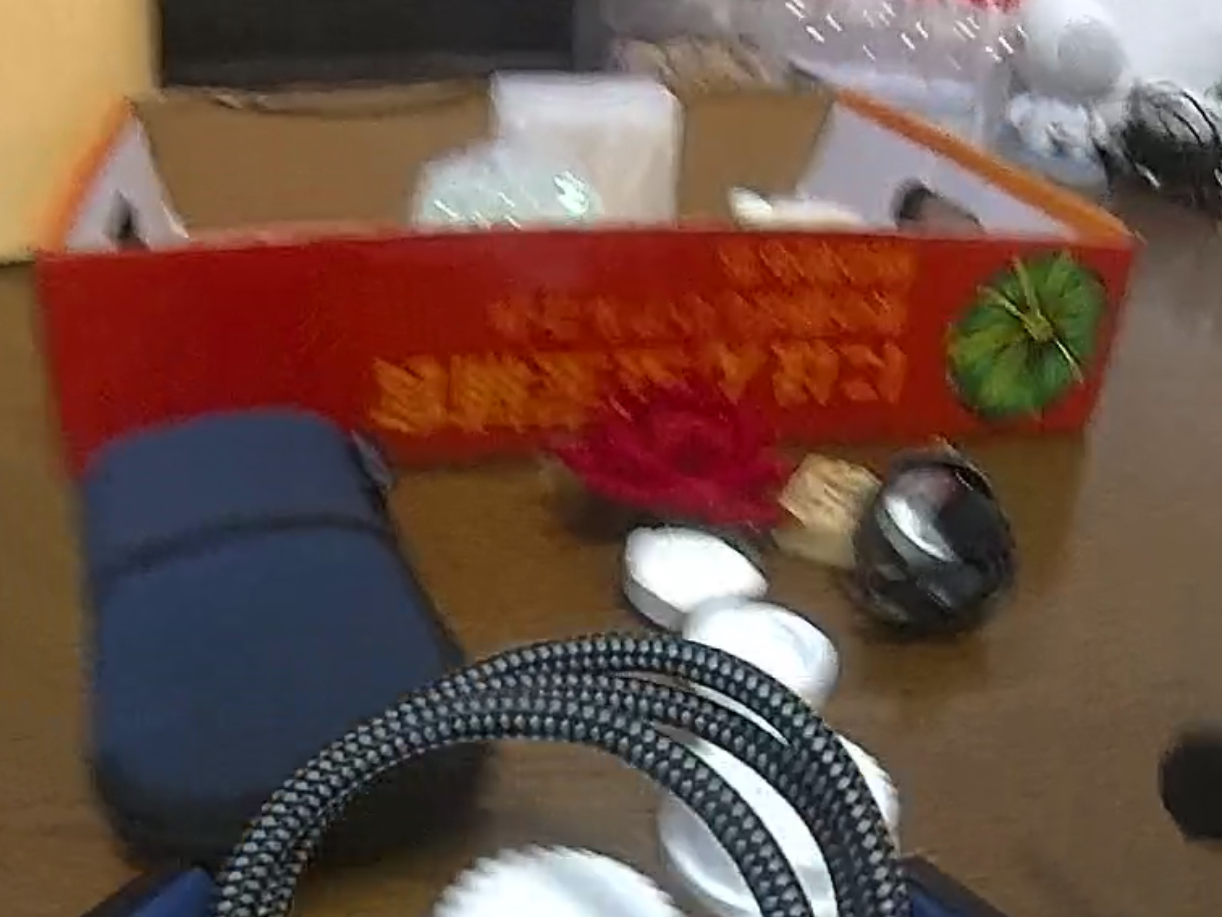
Question: Does the width of the red artificial rose @ (x=692, y=453) exceed 8 cm? Reply YES or NO.
Answer: NO.

